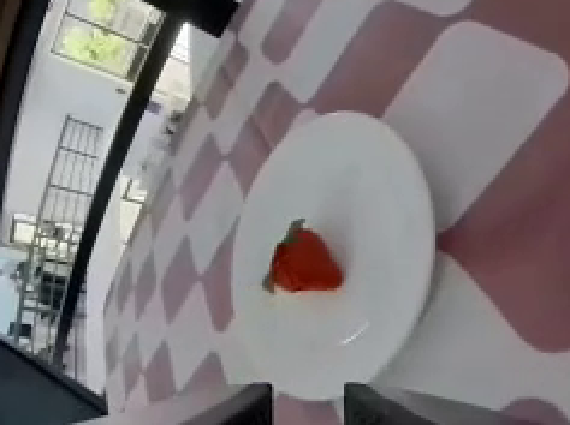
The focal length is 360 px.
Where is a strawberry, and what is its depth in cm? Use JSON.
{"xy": [304, 262], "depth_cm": 17.9}
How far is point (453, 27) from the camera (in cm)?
16.3
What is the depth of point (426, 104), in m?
0.167
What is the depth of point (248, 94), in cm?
31.9
